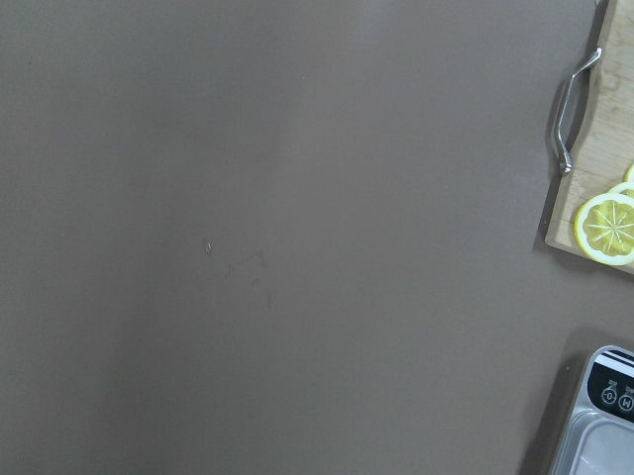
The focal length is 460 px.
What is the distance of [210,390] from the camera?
1.193ft

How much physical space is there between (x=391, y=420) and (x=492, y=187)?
0.686 feet

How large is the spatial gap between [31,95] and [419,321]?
370 mm

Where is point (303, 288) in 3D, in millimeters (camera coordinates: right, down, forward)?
(-11, 39, 374)

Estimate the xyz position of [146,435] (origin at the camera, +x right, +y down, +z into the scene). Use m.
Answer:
(-0.133, 0.152, 0.358)

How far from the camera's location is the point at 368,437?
1.198 ft

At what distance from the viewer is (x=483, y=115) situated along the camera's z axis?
0.394m

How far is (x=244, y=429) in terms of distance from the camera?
362 mm

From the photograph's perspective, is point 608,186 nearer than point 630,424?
No

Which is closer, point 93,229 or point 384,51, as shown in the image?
point 93,229

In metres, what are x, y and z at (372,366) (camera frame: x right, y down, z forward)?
(0.045, 0.102, 0.371)

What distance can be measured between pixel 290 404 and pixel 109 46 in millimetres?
332

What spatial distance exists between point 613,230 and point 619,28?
0.182 metres

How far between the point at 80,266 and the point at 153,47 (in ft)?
0.630

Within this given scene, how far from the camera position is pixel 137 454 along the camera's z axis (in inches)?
14.03

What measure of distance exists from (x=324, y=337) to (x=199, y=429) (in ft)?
0.396

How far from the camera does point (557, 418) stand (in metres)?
0.373

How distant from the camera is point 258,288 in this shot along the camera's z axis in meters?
0.373

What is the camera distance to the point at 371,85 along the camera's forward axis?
0.393 m

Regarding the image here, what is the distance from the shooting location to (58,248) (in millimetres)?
369

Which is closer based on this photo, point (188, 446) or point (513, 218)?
point (188, 446)
